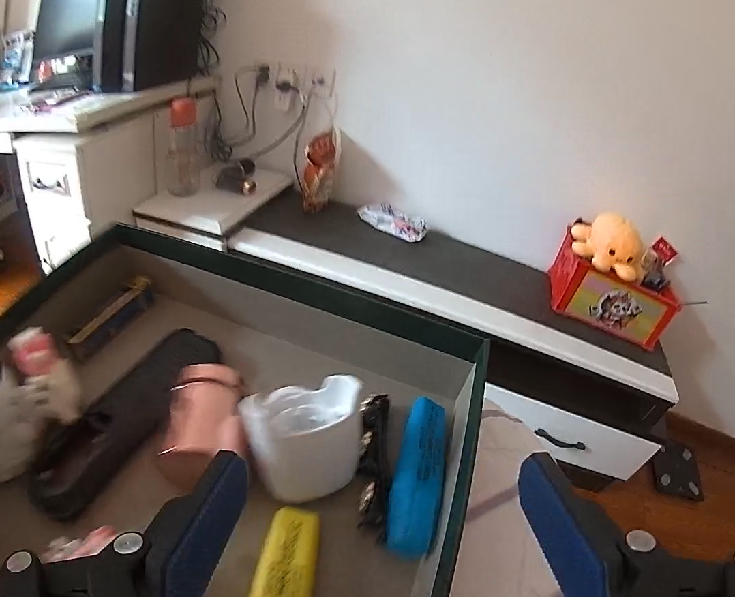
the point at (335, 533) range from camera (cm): 18.3
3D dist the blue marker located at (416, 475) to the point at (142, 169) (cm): 107.4
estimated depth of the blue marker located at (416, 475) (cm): 19.3
